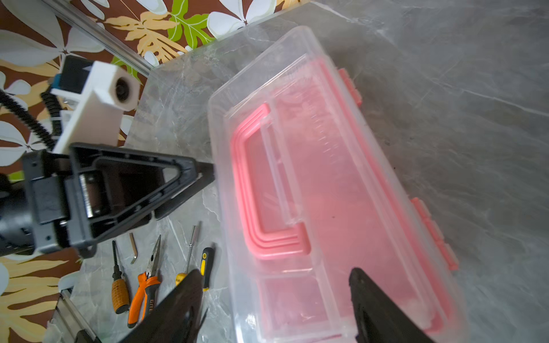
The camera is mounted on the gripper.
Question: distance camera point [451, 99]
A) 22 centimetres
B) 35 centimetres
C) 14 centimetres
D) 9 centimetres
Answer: A) 22 centimetres

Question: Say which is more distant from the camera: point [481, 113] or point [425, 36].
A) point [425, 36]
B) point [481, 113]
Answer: A) point [425, 36]

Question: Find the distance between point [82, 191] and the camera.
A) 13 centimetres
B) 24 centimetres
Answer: A) 13 centimetres

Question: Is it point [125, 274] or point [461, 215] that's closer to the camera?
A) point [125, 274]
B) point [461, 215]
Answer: B) point [461, 215]

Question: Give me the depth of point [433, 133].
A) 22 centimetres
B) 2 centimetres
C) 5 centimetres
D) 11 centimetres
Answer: A) 22 centimetres

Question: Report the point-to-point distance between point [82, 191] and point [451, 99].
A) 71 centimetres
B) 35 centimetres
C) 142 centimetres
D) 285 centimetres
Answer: B) 35 centimetres

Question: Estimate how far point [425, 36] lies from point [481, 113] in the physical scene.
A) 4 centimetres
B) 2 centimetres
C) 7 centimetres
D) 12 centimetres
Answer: D) 12 centimetres

